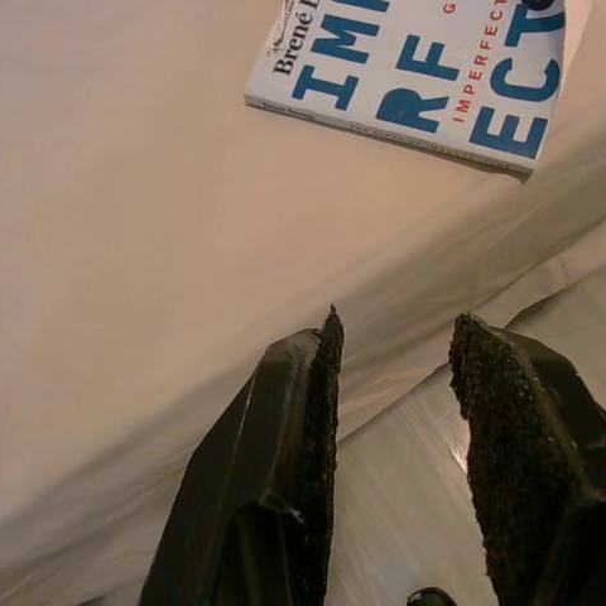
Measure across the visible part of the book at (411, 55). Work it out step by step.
Real size ~ 19.9 cm
Edges: (275, 24), (558, 89)
Size in pixels = sqrt((558 - 275)**2 + (89 - 24)**2) = 290 px
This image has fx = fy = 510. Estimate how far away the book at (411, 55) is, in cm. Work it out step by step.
Distance = focal length * real size / size in pixels = 510 * 19.9 / 290 = 35.0 cm
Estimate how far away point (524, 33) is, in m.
0.32
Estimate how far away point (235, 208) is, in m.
0.34
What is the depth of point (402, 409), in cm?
71.7
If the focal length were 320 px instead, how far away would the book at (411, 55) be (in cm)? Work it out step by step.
Distance = focal length * real size / size in pixels = 320 * 19.9 / 290 = 22.0 cm
